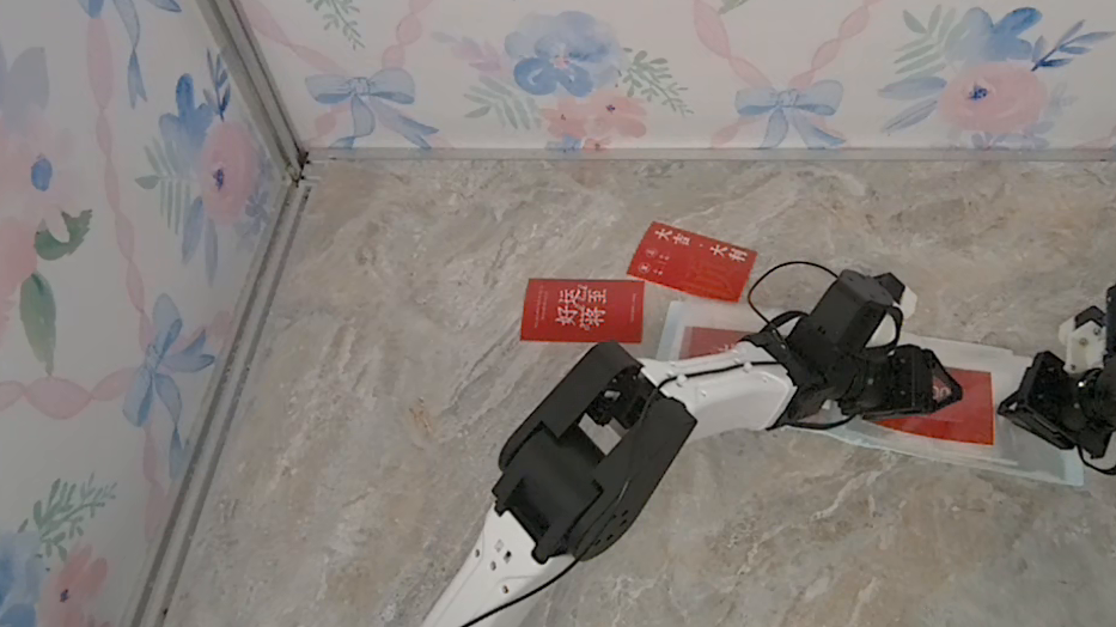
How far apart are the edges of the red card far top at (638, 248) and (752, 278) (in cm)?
14.8
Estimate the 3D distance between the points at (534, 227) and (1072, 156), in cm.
75.6
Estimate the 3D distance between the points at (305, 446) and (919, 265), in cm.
74.9
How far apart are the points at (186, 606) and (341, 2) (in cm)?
68.1
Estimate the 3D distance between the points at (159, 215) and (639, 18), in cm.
58.8
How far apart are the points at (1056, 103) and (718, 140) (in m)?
0.46
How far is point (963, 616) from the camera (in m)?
0.85
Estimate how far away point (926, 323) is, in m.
1.06
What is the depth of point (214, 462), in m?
0.97
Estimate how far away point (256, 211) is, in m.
1.20
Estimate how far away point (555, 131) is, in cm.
123.7
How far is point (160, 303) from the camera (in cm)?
95.8
